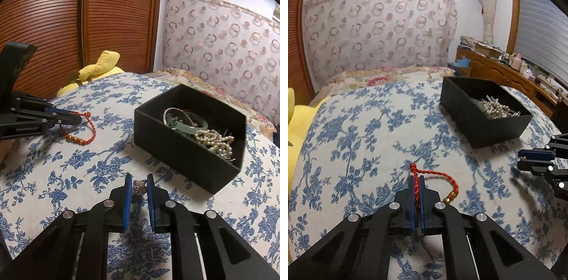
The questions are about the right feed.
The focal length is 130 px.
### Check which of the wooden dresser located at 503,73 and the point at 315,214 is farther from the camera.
The wooden dresser located at 503,73.

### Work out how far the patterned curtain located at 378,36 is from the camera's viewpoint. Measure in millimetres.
1370 millimetres.

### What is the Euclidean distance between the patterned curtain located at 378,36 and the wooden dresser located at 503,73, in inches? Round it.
68 inches.

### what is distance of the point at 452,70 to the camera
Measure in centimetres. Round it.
132 centimetres.

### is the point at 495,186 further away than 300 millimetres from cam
No.

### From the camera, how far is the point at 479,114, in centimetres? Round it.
16 centimetres.

